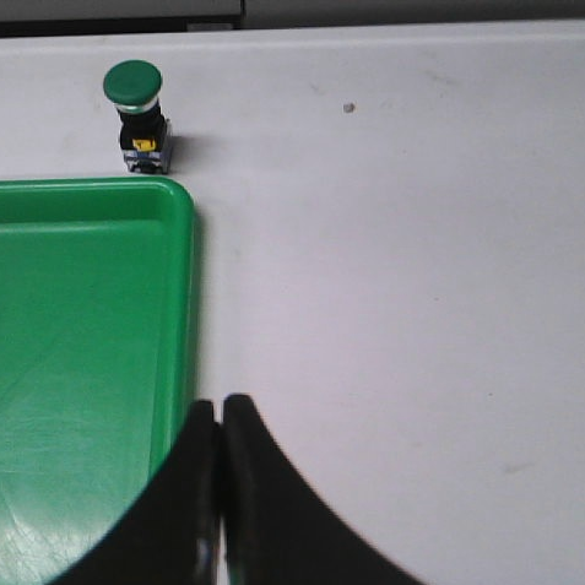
The Euclidean distance from the gripper fingertips to the green tray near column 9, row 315 is 12.6 inches.
To center on the green button, the arm must translate left.
Along the tool axis, the green button sits beyond the tool tip by 12.4 inches.
To face the green button head-on, the arm should shift in its camera frame up.
